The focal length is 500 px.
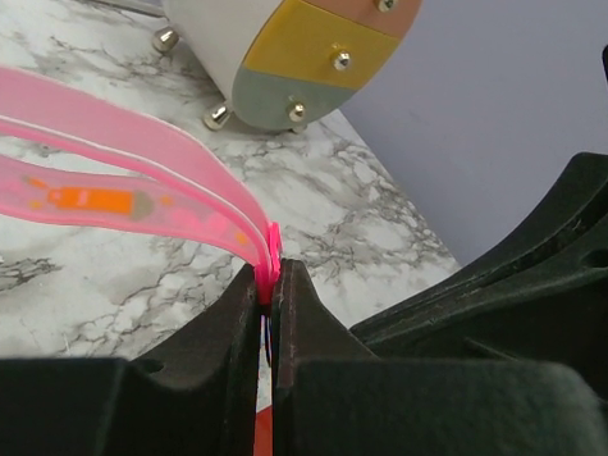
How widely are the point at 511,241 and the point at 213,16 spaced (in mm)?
406

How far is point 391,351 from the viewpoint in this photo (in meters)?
0.14

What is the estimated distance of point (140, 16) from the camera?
1.962 ft

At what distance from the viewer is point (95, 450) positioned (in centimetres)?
3.0

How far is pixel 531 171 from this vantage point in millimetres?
703

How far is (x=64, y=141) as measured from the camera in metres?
0.09

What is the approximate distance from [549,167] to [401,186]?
0.22 m

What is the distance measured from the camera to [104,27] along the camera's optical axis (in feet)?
1.76

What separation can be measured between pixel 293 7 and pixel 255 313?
1.279 ft

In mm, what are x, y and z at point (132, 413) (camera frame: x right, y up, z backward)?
(-12, -12, -34)

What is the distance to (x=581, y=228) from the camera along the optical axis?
0.558 ft

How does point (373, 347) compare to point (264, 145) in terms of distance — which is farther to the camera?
point (264, 145)

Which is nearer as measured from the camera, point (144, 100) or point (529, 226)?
point (529, 226)

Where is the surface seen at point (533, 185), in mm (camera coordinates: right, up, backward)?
(321, 60, -704)

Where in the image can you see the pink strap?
(73, 171)

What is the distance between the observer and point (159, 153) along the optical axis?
9.9 cm

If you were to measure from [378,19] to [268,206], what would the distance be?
8.96 inches

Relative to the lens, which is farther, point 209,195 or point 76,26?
point 76,26
